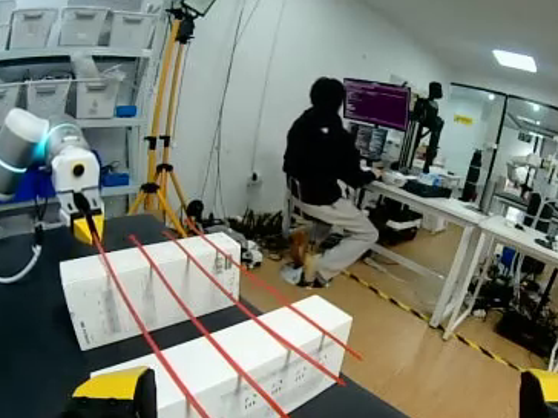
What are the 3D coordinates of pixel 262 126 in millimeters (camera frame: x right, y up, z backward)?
(-169, 786, -3019)

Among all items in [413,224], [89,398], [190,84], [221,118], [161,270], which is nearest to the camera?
[89,398]

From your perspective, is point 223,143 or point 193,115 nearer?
point 193,115

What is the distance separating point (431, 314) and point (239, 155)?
2102mm

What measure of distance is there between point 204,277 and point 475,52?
16.087ft

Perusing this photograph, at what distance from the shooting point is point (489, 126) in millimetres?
4619

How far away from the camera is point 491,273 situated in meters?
2.435

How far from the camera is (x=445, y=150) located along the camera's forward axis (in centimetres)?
527.6

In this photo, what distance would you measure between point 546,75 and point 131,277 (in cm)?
519.7

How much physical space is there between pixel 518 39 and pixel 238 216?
3743 mm

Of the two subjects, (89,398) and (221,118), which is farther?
(221,118)

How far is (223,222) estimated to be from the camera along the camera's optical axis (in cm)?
274.3

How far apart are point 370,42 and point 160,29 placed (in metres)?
2.782

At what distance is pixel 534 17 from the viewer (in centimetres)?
194.1

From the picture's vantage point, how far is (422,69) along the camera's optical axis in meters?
4.442

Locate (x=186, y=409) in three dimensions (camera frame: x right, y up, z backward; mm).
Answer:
(-83, -158, -219)

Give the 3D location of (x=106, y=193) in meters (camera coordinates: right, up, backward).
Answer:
(-1.080, 0.112, -1.807)

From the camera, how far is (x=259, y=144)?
120.46 inches

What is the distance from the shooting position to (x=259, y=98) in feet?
9.501

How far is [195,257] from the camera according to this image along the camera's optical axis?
0.456m

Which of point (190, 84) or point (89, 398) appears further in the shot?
point (190, 84)

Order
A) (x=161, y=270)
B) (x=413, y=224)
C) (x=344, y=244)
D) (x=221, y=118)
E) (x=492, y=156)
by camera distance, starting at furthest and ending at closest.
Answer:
(x=492, y=156) > (x=413, y=224) > (x=221, y=118) > (x=344, y=244) > (x=161, y=270)

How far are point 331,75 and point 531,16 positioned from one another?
7.399ft
